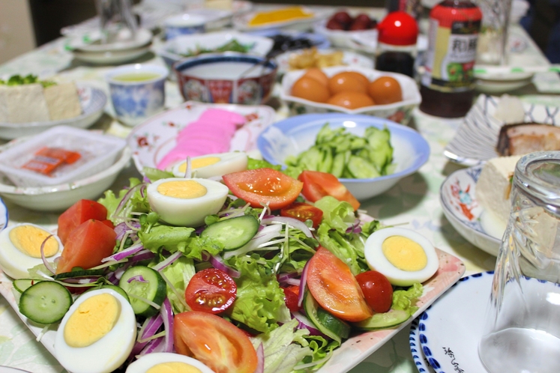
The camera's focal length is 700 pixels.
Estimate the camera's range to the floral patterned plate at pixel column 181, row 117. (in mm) Approximately 853mm
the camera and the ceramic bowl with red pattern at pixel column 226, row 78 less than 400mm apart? No
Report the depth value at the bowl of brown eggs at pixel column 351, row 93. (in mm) Approximately 843mm
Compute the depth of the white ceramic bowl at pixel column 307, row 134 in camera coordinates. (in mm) Approximately 786mm
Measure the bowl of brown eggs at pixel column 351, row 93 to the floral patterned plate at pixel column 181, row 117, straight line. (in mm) Approximately 208mm
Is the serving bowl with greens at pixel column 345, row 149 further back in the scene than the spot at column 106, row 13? No
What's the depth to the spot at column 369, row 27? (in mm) Approximately 1173mm
